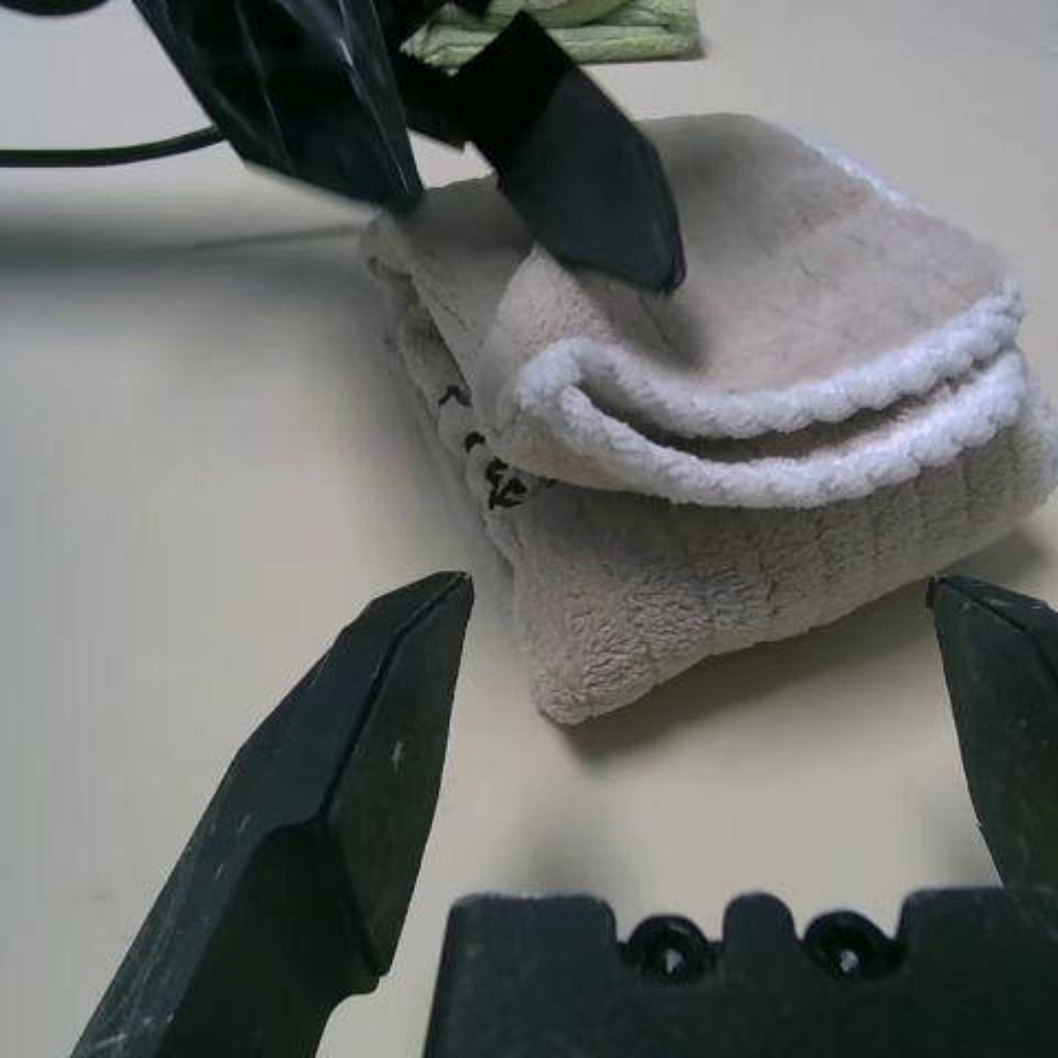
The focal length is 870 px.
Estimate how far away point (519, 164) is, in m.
0.18
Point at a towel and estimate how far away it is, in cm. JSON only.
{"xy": [721, 463], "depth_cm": 14.7}
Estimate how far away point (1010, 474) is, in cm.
17.6
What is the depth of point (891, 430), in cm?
15.7
